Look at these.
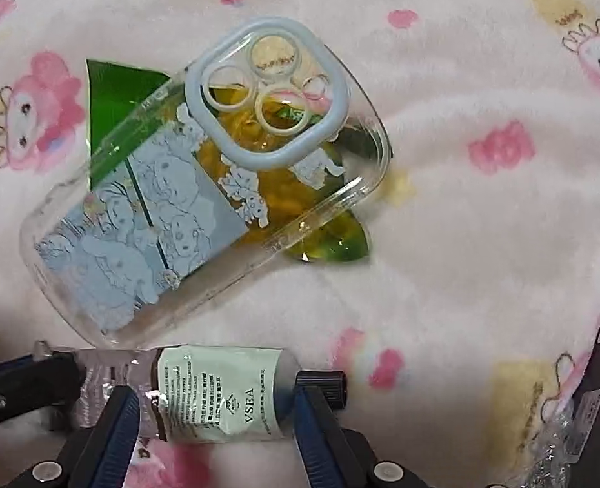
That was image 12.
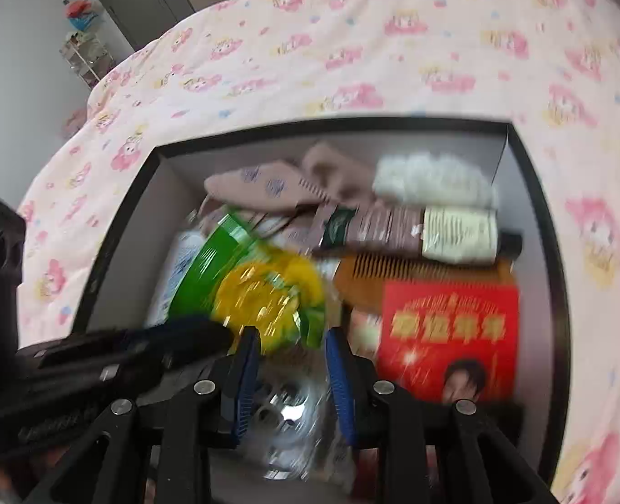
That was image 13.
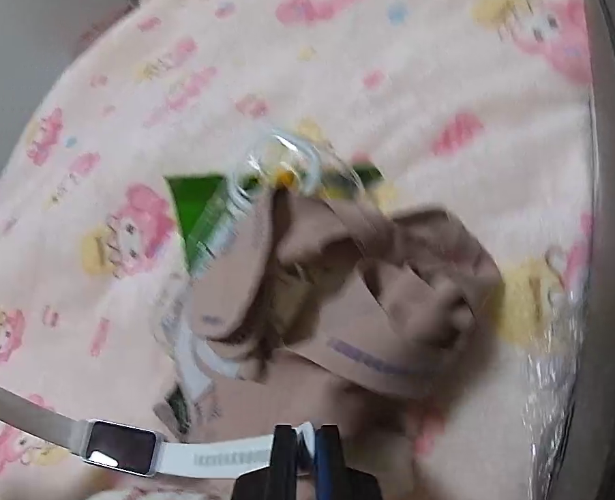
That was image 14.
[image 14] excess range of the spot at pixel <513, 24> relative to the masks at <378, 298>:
8 centimeters.
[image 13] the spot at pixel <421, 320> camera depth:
15 centimeters.
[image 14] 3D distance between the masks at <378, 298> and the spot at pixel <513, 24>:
23 centimeters.
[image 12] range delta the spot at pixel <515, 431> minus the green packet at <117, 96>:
-4 centimeters.
